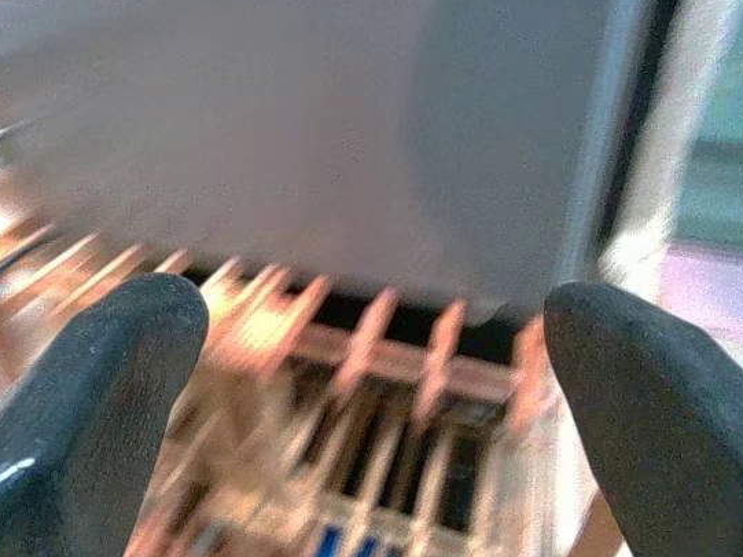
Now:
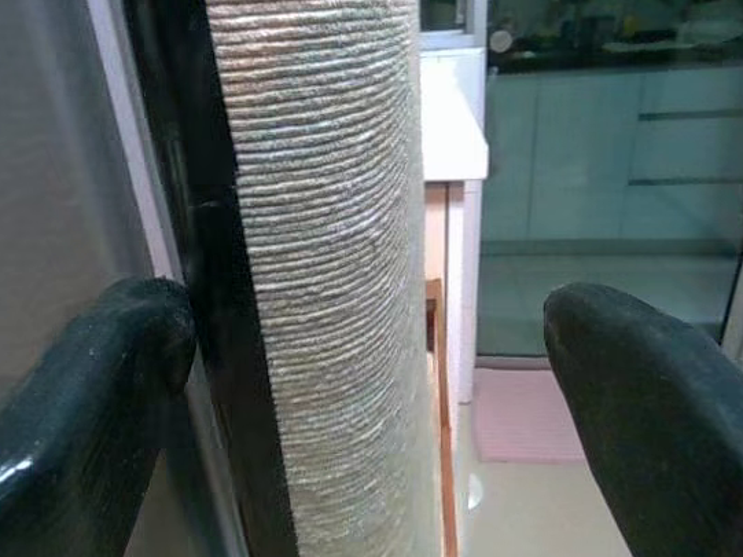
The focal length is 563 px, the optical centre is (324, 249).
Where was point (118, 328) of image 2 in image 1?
on the gripper
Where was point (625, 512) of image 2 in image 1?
on the gripper
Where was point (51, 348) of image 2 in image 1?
on the gripper
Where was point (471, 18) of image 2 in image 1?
out of view
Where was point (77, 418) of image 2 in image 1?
on the gripper
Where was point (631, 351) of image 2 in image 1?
on the gripper
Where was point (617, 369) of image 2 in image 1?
on the gripper
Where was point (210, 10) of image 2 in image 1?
out of view
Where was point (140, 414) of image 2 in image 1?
on the gripper
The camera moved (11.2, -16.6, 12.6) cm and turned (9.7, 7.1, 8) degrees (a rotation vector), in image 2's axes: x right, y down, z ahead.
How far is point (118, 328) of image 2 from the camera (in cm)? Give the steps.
Match in image 1: it moves with the camera, so can't triangulate
Estimated depth ~ 7.4 cm
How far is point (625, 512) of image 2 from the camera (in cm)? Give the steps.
Match in image 1: it moves with the camera, so can't triangulate
Estimated depth ~ 7.8 cm
